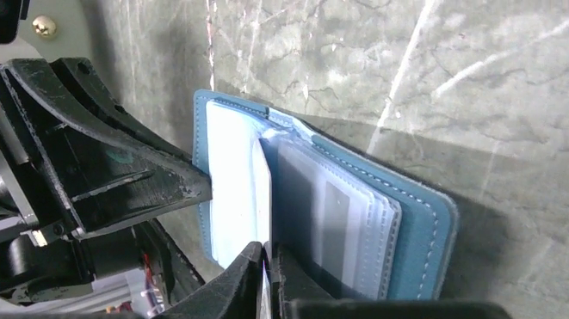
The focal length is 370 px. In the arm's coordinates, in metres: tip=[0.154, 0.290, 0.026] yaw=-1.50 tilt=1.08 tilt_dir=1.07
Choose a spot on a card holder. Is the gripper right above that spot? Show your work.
Card holder: pixel (287, 175)
Spot straight below the gripper: (268, 251)
Error right in the image ~ 0.006 m
Error up in the image ~ 0.032 m
Image right, in the arm's axes = (cos(yaw), sin(yaw)) = (cos(-1.50), sin(-1.50)) = (0.071, -0.997)
Image up, in the arm's axes = (-sin(yaw), cos(yaw)) = (0.997, 0.071)
Move = error right * image right + error up * image up = 0.006 * (0.071, -0.997) + 0.032 * (0.997, 0.071) = (0.032, -0.004) m
Target = tip + move = (0.154, 0.290) + (0.032, -0.004) = (0.186, 0.286) m
Length of the move = sqrt(0.032**2 + (-0.004)**2) = 0.032 m
Lined up (within 0.02 m)? 0.032 >= 0.02, so no
